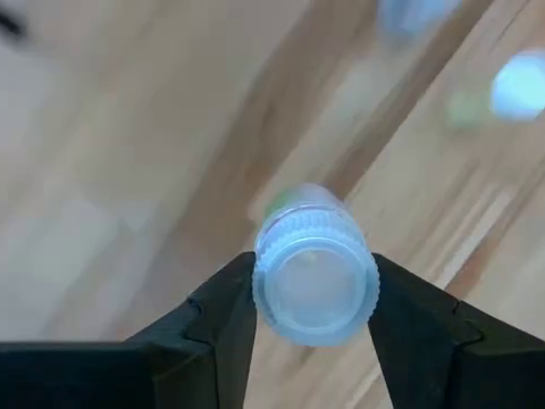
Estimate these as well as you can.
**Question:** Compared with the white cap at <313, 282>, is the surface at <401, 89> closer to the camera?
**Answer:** no

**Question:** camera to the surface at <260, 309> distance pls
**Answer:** 9.4 cm

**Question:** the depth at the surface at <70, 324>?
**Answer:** 22.4 cm

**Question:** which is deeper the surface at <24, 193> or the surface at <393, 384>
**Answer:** the surface at <24, 193>

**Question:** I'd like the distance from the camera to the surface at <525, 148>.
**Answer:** 23.1 cm

